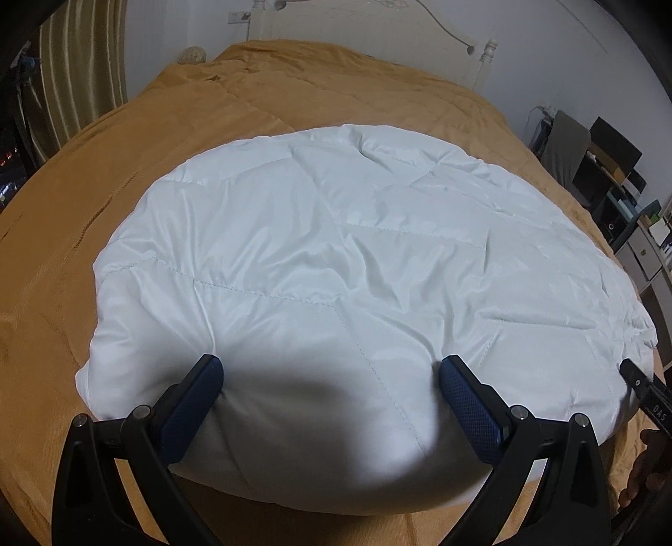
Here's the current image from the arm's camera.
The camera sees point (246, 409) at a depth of 4 inches.
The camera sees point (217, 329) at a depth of 4 inches.
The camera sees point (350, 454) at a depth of 3 inches.
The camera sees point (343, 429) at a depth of 4 inches.
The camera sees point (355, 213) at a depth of 6 inches.
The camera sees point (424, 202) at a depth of 6 inches.
